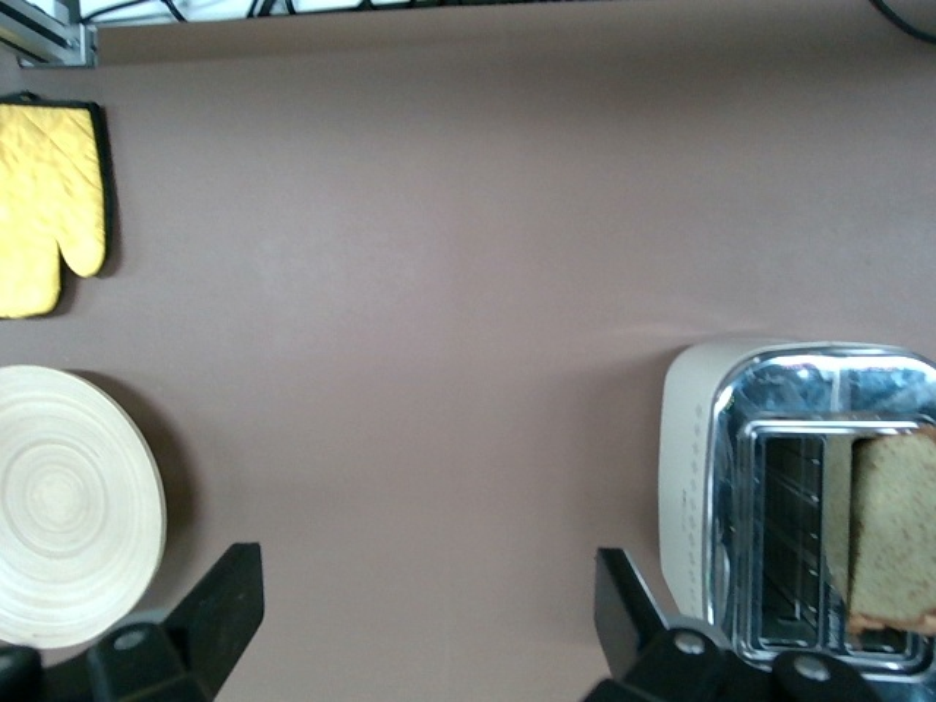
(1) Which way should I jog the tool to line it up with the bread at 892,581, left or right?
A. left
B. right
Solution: B. right
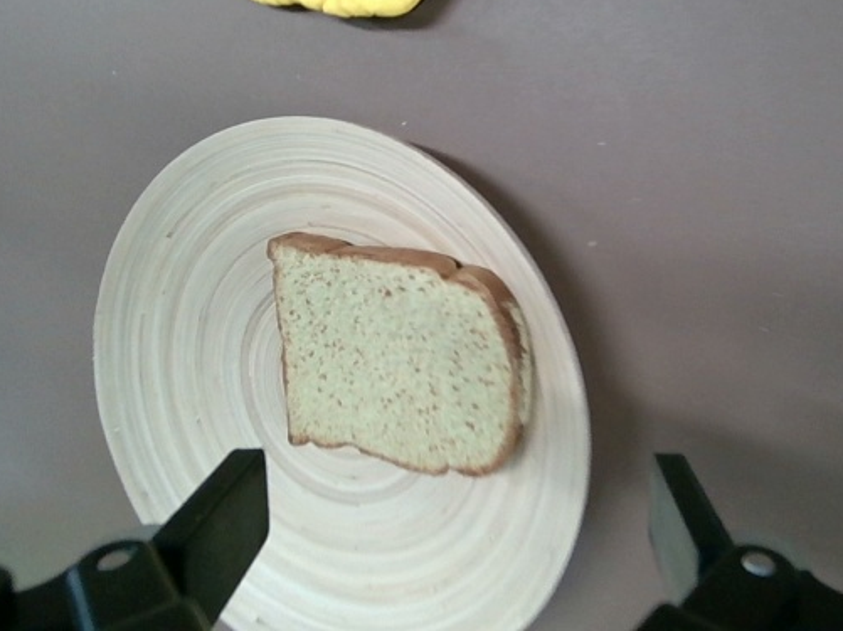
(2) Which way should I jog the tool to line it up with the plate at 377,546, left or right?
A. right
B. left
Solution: B. left
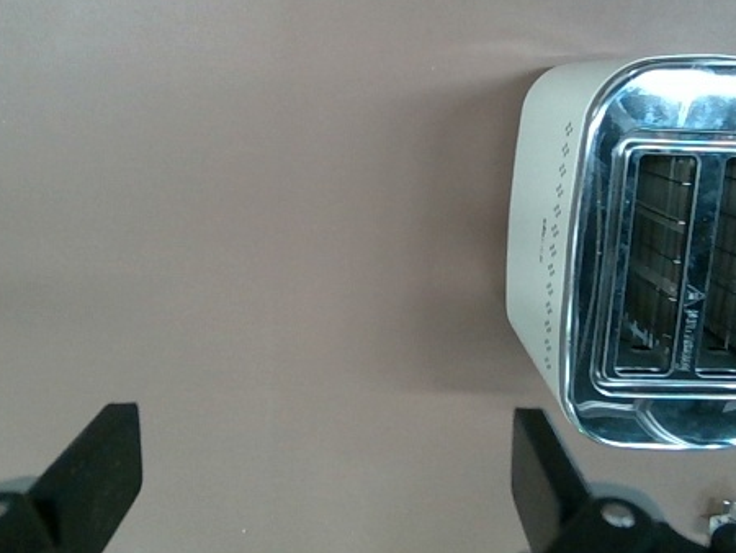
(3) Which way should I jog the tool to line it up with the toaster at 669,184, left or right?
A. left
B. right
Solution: B. right
